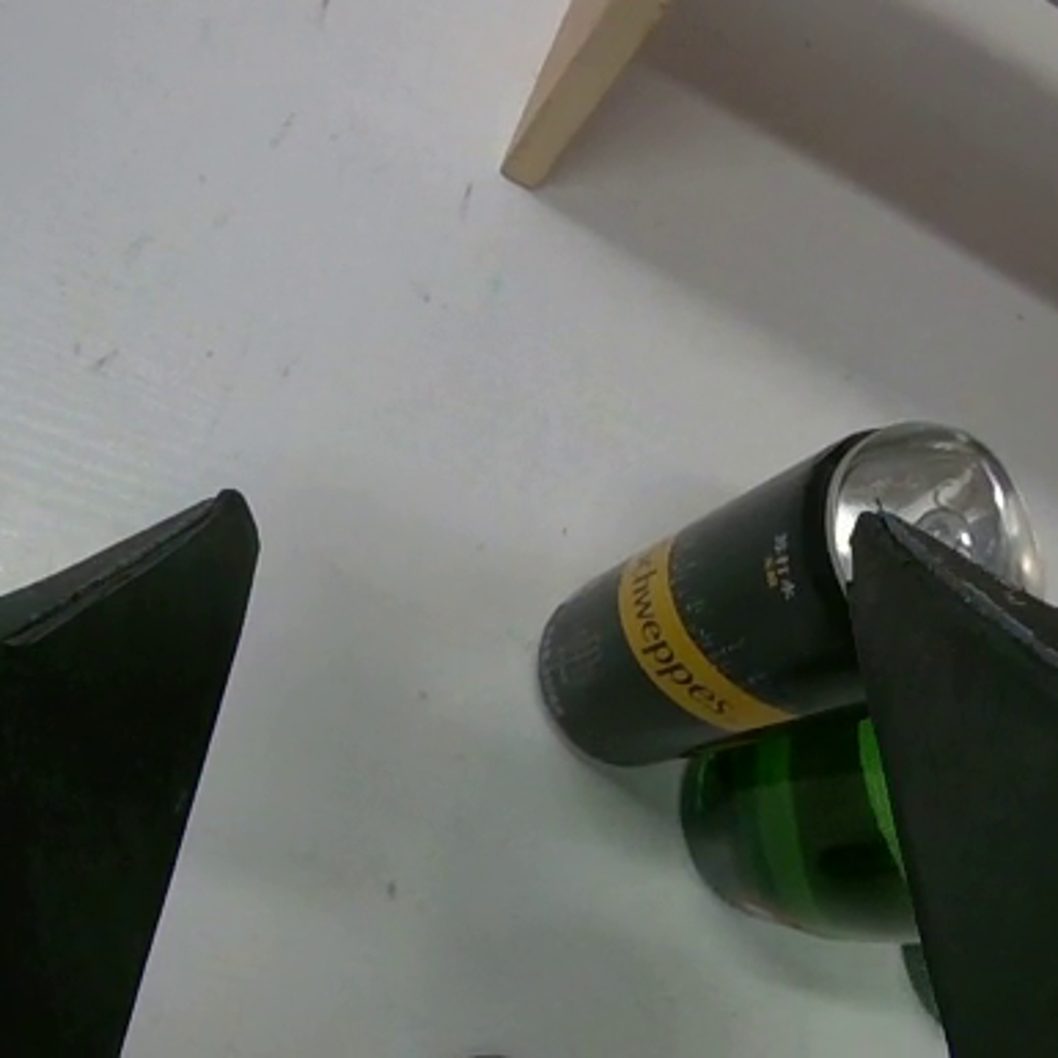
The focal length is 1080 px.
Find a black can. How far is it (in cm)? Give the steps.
Position in the image: (713, 638)
Edge pixels: (726, 504), (840, 705)
Apparent size = sqrt((840 - 726)^2 + (705 - 504)^2) = 231 px
Real size: about 4.9 cm
Depth = focal length * real size / apparent size = 1080 * 4.9 / 231 = 22.9 cm
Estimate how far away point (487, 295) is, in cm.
36.3
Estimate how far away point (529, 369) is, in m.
0.360
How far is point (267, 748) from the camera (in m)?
0.279
